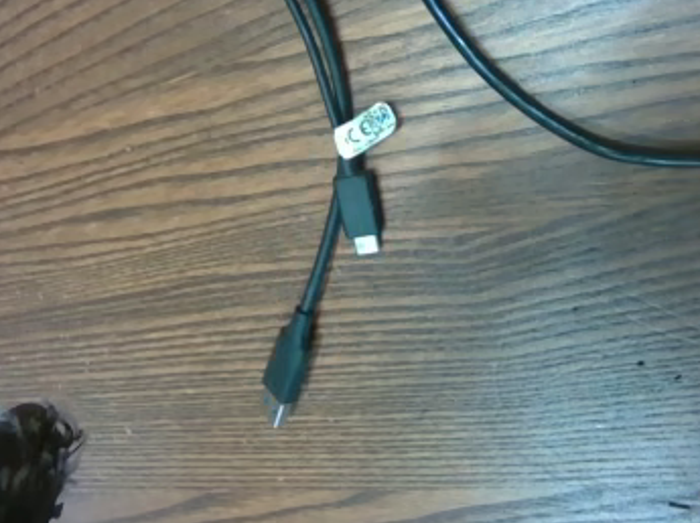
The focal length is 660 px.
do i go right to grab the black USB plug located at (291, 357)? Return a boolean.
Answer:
false
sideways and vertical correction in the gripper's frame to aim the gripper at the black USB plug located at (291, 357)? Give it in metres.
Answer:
0.040 metres left / 0.079 metres down.
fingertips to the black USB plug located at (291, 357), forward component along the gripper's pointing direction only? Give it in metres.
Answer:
Approx. 0.122 metres.
